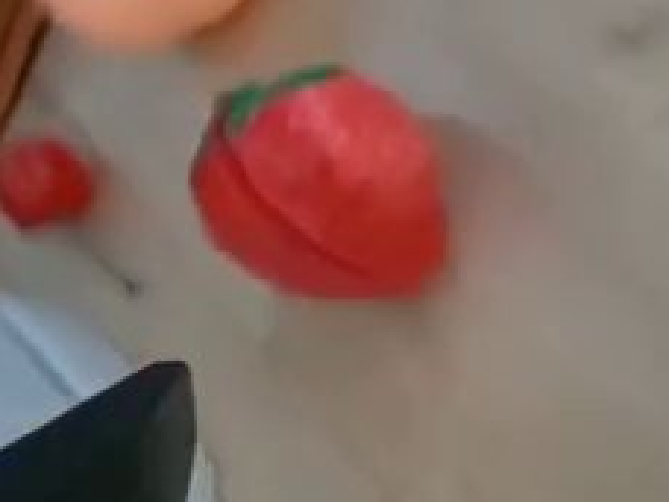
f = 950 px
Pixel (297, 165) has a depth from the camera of 16.5 cm.
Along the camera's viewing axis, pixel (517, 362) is 17.6 cm out.
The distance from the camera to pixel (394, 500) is 18.8 cm.
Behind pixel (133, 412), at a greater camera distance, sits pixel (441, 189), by 10.0 cm.
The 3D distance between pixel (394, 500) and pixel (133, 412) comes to 10.6 cm.
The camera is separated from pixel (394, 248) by 17.1 cm.
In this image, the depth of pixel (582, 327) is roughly 16.9 cm.
